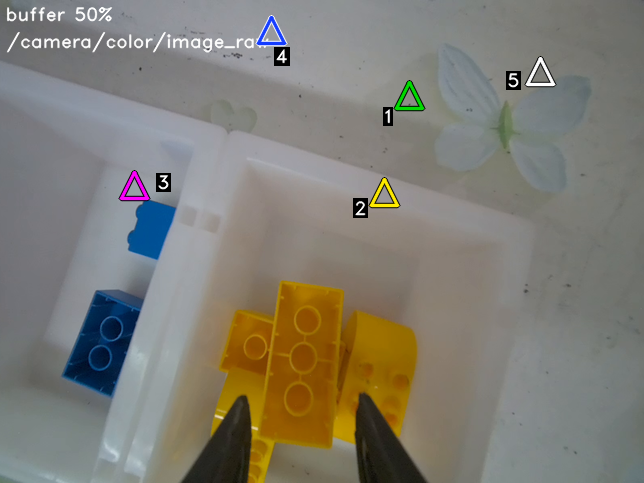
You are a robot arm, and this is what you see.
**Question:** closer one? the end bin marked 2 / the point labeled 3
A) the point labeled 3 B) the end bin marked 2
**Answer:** B

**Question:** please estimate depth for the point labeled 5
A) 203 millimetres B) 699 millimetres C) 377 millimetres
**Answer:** A

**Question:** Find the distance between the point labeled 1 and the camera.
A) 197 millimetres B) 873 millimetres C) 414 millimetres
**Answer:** A

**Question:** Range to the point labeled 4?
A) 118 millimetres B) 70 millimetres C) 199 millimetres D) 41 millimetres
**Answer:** C

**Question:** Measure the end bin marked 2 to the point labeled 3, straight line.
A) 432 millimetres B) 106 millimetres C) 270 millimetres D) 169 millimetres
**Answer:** D

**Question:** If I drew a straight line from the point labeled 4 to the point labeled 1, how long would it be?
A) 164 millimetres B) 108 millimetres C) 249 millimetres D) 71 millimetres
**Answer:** B

